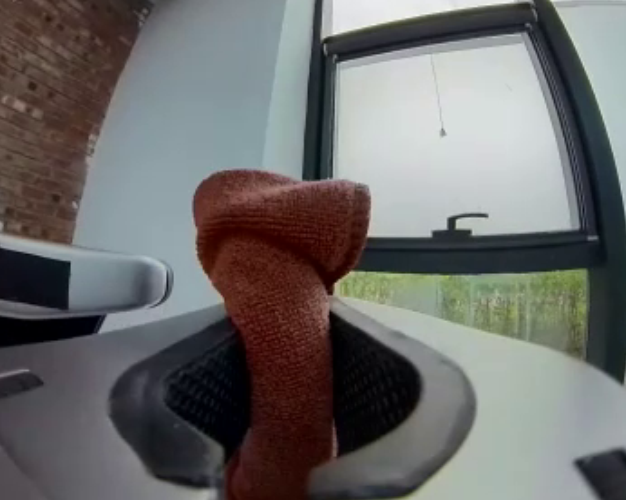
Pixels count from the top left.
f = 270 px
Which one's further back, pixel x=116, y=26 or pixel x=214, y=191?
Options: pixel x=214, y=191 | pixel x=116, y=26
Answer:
pixel x=116, y=26
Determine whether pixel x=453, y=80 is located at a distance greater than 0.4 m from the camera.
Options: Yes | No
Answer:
Yes
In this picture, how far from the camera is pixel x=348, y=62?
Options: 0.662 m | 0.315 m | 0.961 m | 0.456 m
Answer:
0.961 m
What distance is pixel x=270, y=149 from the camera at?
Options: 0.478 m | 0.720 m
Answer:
0.720 m
